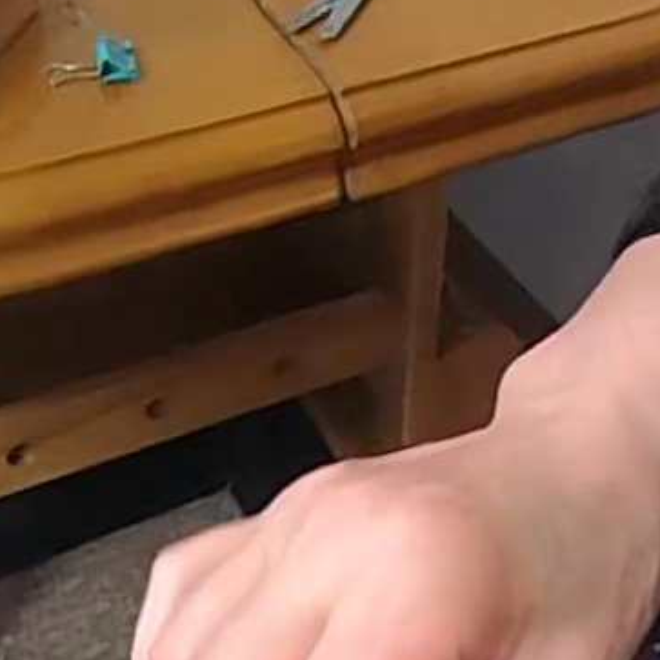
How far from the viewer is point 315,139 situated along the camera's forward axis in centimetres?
37.2

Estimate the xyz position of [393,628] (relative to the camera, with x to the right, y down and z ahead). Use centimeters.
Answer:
(1.2, 5.5, 21.7)

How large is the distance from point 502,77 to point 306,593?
0.718 ft

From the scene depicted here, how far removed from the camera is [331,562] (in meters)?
0.232

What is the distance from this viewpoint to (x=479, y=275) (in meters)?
1.028

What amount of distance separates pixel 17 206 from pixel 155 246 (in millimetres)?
48

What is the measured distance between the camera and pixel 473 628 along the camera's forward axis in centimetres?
22.0

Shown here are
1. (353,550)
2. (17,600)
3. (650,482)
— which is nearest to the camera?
(353,550)

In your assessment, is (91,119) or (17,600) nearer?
(91,119)

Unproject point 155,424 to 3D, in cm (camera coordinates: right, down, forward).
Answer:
(-13.6, 7.3, 89.9)

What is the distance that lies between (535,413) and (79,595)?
86.7 centimetres

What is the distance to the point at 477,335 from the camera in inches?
41.70

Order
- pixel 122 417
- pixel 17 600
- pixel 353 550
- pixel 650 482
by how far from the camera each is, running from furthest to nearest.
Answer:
1. pixel 17 600
2. pixel 122 417
3. pixel 650 482
4. pixel 353 550

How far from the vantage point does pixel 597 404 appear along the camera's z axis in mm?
281

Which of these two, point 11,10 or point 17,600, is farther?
point 17,600

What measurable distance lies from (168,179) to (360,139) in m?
0.067

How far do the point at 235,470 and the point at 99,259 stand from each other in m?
0.818

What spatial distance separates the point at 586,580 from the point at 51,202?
19.0 centimetres

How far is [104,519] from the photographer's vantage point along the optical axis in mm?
1097

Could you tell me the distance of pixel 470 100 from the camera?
0.384 m

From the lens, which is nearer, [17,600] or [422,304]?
[422,304]

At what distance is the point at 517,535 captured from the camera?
23.4 cm

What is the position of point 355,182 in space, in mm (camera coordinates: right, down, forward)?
(9, -50, 388)
